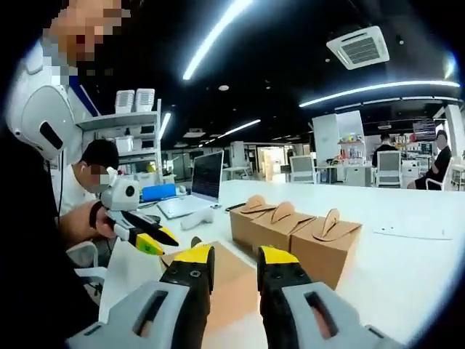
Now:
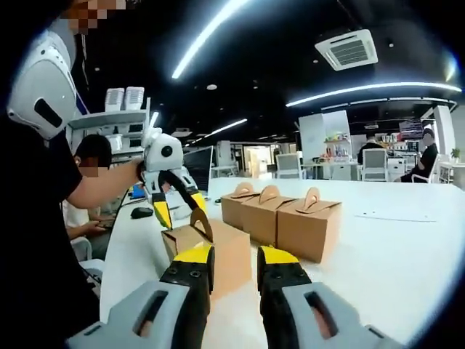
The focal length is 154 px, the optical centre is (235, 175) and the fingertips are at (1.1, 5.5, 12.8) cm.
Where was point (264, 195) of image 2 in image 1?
[277, 214]
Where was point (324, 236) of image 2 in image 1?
[342, 267]
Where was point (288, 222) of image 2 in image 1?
[304, 247]
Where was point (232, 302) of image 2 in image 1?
[238, 327]
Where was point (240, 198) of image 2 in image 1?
[250, 213]
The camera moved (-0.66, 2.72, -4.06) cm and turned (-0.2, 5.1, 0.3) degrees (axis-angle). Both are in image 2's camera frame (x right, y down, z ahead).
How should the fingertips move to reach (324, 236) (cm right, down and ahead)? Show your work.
Match in image 1: (342, 267)
Lens distortion: too large to triangulate
Depth by eye ≈ 18.9 cm
Right of the camera ≈ 13.4 cm
Down from the camera ≈ 9.2 cm
From the fingertips = (right, down, depth) − fingertips = (13.4, 9.2, 18.9) − (1.1, 5.5, 12.8) = (12.3, 3.7, 6.1) cm
Between the fingers? no
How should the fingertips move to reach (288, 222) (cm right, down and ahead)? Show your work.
Match in image 1: (304, 247)
Lens distortion: too large to triangulate
Depth by eye ≈ 24.1 cm
Right of the camera ≈ 9.1 cm
Down from the camera ≈ 7.9 cm
From the fingertips = (right, down, depth) − fingertips = (9.1, 7.9, 24.1) − (1.1, 5.5, 12.8) = (8.0, 2.4, 11.3) cm
Between the fingers? no
